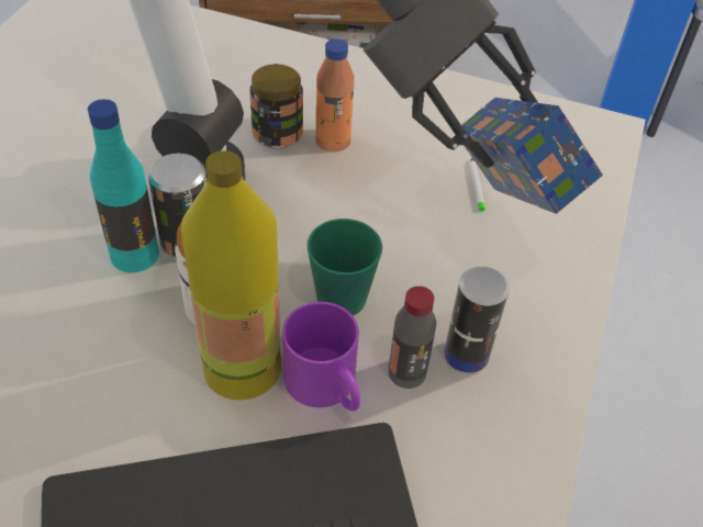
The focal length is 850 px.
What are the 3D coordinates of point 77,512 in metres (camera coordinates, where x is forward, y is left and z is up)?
(0.832, 0.267, -0.242)

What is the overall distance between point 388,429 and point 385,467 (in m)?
0.044

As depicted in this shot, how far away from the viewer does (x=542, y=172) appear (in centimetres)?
84.3

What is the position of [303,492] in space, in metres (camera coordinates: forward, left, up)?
(0.856, 0.048, -0.230)

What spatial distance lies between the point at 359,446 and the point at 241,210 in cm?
29.8

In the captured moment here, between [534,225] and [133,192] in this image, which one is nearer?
[133,192]

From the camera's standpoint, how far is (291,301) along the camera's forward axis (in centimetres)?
103.0

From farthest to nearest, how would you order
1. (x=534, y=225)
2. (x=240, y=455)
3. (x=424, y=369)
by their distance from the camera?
(x=534, y=225) → (x=424, y=369) → (x=240, y=455)

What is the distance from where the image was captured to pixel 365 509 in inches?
33.31

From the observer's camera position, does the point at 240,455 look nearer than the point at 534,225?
Yes

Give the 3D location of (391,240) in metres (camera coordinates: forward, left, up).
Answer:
(1.102, -0.052, 0.029)

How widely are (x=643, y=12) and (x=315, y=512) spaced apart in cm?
202.0

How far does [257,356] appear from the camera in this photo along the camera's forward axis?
88.4cm

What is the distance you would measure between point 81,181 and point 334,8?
141.9cm

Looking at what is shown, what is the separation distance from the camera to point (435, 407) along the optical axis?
94.1cm

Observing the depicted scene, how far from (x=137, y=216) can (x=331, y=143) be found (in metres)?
0.325

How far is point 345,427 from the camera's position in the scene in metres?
0.920

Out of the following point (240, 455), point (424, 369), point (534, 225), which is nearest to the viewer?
point (240, 455)

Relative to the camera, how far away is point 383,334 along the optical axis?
3.293ft

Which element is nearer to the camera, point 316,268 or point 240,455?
point 240,455

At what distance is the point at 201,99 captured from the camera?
1032 mm

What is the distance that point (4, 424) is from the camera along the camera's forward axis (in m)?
0.905

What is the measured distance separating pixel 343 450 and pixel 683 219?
186.8 centimetres
